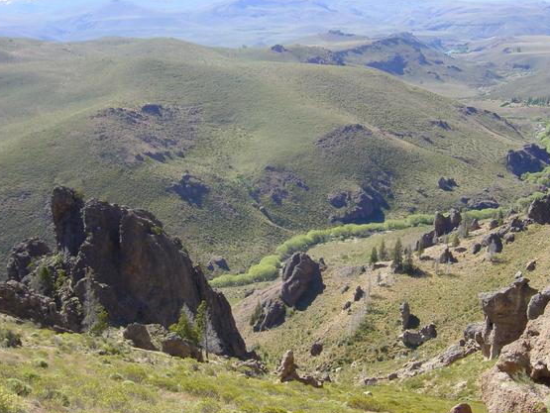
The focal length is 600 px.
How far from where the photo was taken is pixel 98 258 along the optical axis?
57.8 m

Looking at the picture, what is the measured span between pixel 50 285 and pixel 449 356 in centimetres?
3642

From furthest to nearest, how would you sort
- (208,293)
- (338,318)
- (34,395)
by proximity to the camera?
(338,318) → (208,293) → (34,395)

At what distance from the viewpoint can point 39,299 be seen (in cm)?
4656

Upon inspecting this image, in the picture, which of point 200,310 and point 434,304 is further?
point 434,304

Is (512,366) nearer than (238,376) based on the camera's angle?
Yes

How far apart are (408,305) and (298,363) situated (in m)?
14.5

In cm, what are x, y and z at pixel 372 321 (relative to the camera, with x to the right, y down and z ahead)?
(1161, 1375, 7155)

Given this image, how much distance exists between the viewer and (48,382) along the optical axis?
84.7 feet

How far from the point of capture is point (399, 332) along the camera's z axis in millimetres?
66986

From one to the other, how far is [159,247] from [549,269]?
132 feet

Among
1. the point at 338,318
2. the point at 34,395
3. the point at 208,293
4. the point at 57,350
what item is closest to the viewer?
the point at 34,395

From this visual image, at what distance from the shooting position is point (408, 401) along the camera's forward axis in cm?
3658

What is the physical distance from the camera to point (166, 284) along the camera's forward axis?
2380 inches

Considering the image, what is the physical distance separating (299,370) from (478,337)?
21.9m

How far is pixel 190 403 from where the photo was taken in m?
27.1

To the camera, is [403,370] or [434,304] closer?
[403,370]

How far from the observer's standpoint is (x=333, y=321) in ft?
260

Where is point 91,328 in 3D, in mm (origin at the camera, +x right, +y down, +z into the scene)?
(-14621, 9720, 47781)

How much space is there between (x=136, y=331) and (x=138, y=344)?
115cm

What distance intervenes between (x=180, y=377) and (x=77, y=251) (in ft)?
101

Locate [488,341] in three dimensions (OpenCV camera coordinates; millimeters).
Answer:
(16000, 10121, 44926)

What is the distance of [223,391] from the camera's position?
1193 inches
